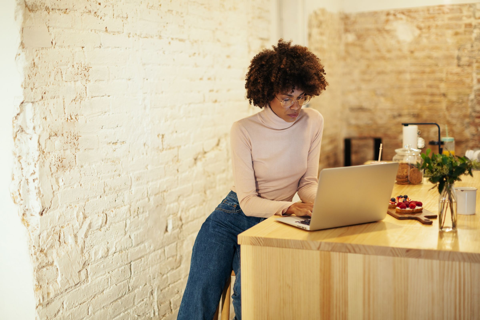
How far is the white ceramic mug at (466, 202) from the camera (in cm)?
173.7
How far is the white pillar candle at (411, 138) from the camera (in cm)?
284.2
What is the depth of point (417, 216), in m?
1.684
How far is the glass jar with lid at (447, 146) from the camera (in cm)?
344.5
